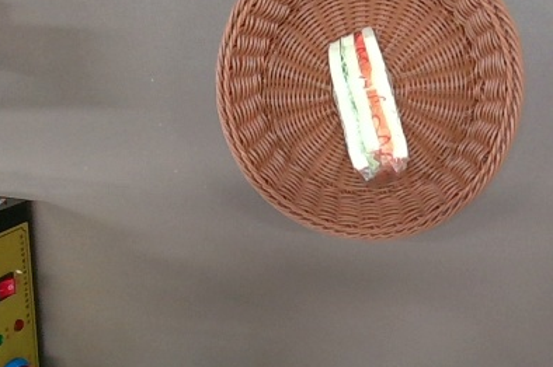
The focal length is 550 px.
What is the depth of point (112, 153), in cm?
60.1
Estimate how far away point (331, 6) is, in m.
0.540
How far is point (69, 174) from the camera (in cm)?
61.0
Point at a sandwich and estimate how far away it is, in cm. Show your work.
Pixel: (367, 105)
Endpoints: (339, 111), (393, 96)
Size in pixels = √((393 - 339)² + (111 - 96)²) = 56 px
Physical size ≈ 5.0 cm
Depth = focal length · physical size / size in pixels = 550 · 5.0 / 56 = 49.1 cm
